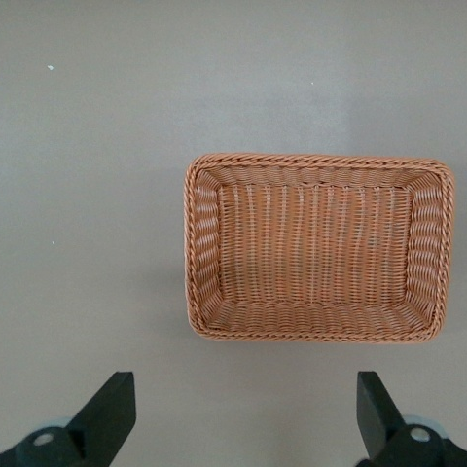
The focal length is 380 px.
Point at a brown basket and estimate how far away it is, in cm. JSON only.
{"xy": [324, 248], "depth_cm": 54.2}
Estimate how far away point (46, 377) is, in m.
0.574
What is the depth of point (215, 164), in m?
0.464
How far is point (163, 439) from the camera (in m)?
0.588
